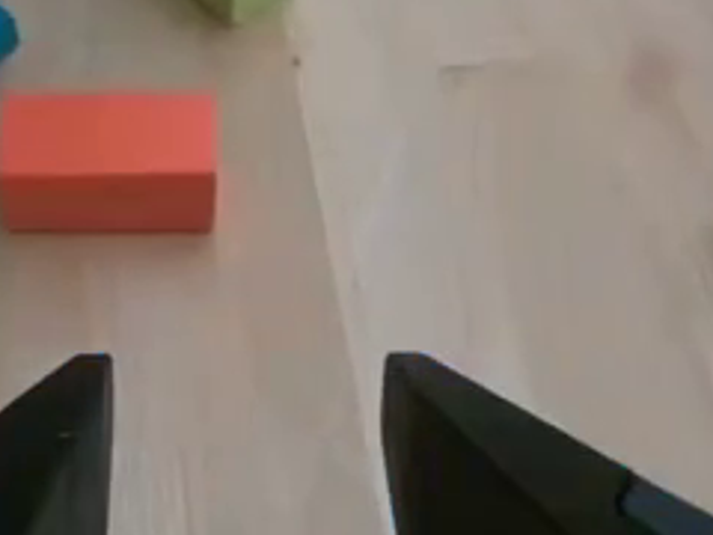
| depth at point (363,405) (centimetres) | 26 |
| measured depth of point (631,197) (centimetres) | 31 |
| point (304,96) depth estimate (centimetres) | 31 |
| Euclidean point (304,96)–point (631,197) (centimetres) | 10 |
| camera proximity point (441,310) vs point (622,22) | point (441,310) |
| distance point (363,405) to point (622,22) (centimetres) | 17 |
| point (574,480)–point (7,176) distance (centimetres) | 20 |
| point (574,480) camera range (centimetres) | 8 |
